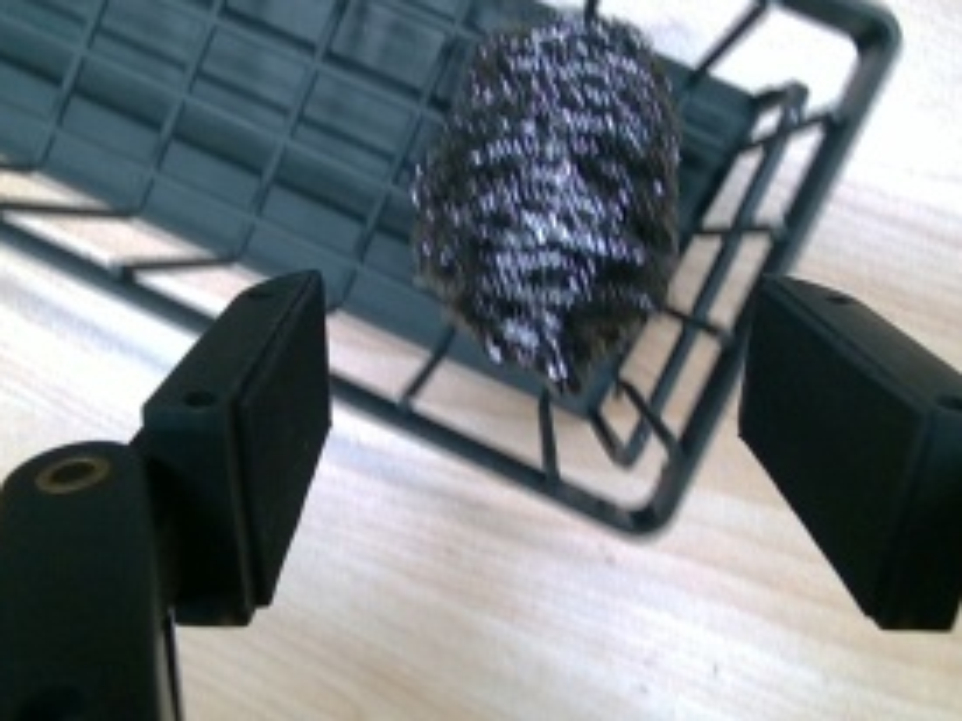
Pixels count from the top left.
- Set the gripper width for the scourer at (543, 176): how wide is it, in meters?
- 0.049 meters.
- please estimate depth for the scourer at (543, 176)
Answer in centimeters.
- 13.0 centimeters.
